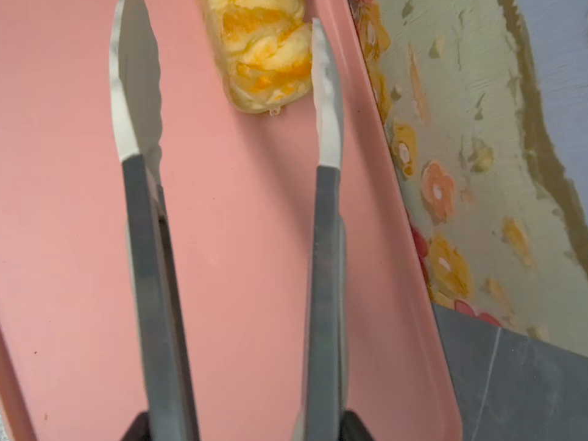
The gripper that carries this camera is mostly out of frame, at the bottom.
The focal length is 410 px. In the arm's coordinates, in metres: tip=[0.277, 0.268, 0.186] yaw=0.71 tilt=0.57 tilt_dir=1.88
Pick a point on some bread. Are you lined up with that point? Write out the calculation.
Bread: at (255, 7)
Going straight down, the gripper lands at: (174, 297)
Gap right in the image ≈ 0.039 m
Gap up in the image ≈ 0.155 m
Image right, in the arm's axes = (cos(yaw), sin(yaw)) = (cos(0.71), sin(0.71)) = (0.758, 0.652)
Image up, in the arm's axes = (-sin(yaw), cos(yaw)) = (-0.652, 0.758)
Move = gap right × image right + gap up × image up = 0.039 × (0.758, 0.652) + 0.155 × (-0.652, 0.758) = (-0.071, 0.143) m
Goal = tip + move = (0.277, 0.268) + (-0.071, 0.143) = (0.206, 0.411) m
Distance to move = √((-0.071)² + 0.143²) = 0.160 m
Lined up (within 0.02 m)? 0.160 ≥ 0.02, so no
